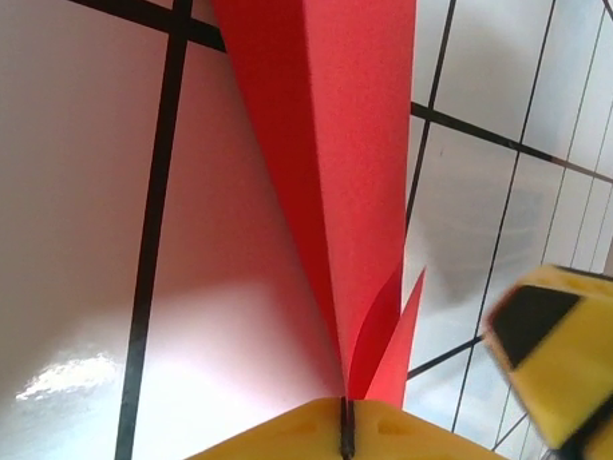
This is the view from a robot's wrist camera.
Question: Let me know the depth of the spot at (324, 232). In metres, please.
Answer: 0.123

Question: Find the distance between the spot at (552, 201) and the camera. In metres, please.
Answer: 0.321

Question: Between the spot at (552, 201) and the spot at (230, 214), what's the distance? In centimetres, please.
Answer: 26.8

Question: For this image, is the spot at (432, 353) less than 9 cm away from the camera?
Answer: no

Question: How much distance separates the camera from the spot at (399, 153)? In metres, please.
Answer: 0.148

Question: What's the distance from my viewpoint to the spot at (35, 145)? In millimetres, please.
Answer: 81

